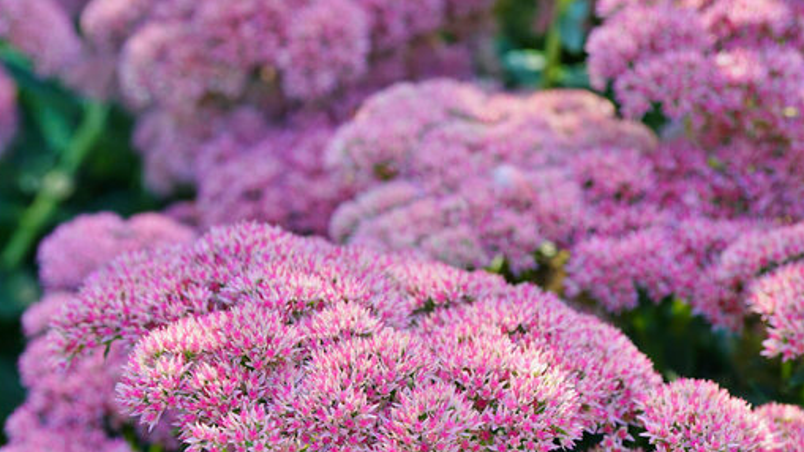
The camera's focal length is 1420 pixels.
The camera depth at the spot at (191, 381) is 27.3 centimeters.
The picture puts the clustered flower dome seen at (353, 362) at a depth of 27.2 centimeters.
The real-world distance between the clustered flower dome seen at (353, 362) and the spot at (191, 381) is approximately 3.1 centimeters.
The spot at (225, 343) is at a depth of 27.6 centimeters.
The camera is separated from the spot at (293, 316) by 28.6 centimeters.
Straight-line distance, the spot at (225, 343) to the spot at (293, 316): 1.7 centimeters.
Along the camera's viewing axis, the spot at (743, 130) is 35.1 centimeters out.
